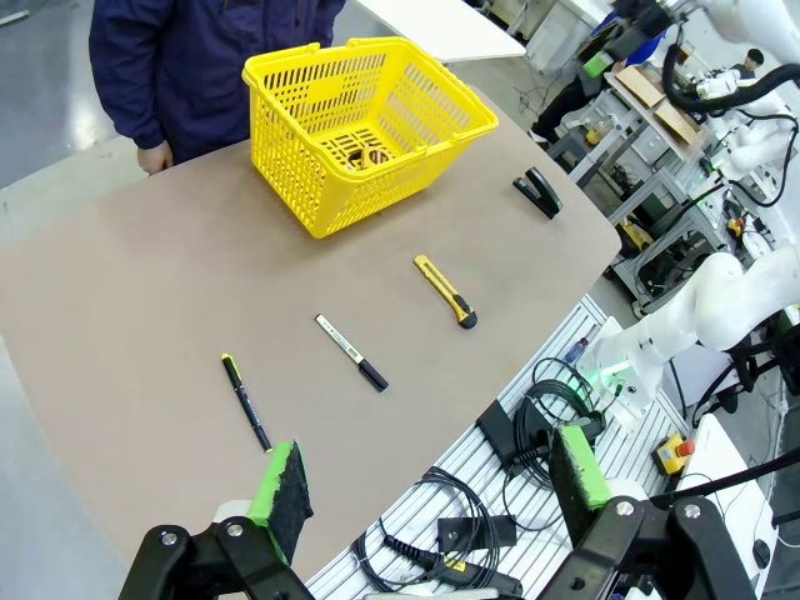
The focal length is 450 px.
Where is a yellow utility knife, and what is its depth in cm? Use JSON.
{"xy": [468, 319], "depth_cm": 71.2}
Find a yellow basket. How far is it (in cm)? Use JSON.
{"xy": [359, 124], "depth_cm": 83.8}
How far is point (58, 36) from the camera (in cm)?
177.8
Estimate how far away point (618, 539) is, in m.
0.08
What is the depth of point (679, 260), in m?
2.29
